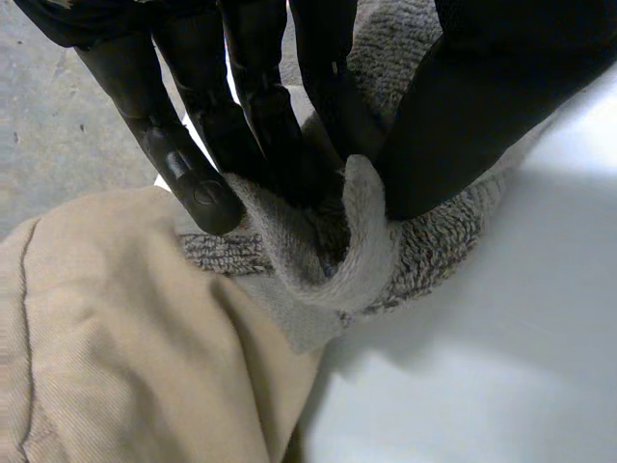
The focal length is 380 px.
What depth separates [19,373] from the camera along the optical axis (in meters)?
0.104

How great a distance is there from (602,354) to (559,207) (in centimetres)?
4.2

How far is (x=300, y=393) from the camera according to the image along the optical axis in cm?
13.3

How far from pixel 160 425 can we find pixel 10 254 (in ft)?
0.244

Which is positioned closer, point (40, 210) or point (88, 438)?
point (88, 438)

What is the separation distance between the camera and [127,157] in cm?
48.4

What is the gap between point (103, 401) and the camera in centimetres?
10.4

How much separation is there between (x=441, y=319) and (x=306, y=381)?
0.170 feet

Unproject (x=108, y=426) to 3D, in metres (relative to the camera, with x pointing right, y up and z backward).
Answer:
(-0.054, -0.052, -0.101)

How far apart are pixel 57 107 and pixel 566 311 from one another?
20.31 inches

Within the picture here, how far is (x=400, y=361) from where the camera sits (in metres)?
0.132

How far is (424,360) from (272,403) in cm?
5.3

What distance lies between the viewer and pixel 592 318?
0.096 metres

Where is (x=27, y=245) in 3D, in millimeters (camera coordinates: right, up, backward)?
(-93, -4, -123)

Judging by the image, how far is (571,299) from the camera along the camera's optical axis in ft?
0.331

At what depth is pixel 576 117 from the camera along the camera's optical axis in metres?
0.116

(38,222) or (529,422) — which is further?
(38,222)

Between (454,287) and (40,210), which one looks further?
(40,210)

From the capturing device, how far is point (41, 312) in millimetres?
112

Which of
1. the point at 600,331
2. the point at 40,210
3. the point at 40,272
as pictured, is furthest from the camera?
the point at 40,210

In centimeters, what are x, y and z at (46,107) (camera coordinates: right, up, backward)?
(-29.8, 14.5, -42.6)

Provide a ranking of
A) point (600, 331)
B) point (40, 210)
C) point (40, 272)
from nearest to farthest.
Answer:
point (600, 331)
point (40, 272)
point (40, 210)
